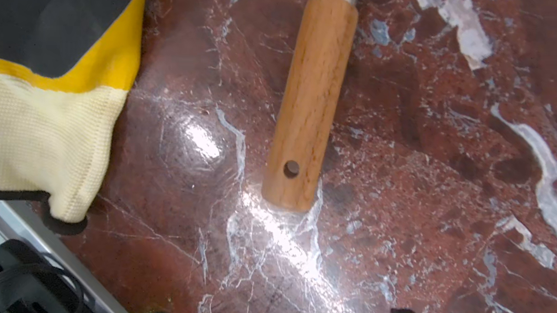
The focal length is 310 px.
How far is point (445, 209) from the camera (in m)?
0.154
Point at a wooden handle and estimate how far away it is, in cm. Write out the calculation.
Position in the image: (310, 103)
Edges: (284, 93), (336, 106)
Size in pixels = √((336 − 284)² + (106 − 93)²) = 54 px
True size ≈ 2.1 cm
Depth = focal length × true size / size in pixels = 310 × 2.1 / 54 = 12.1 cm
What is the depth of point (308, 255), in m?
0.169
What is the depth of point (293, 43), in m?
0.142
